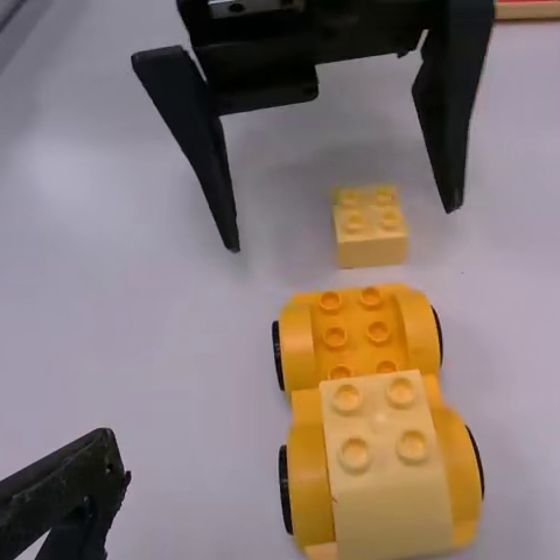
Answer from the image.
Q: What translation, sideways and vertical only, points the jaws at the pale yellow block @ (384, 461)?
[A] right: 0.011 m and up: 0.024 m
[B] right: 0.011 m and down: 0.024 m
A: [B] right: 0.011 m and down: 0.024 m
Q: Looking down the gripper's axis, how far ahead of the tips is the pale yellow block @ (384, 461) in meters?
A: 0.020 m
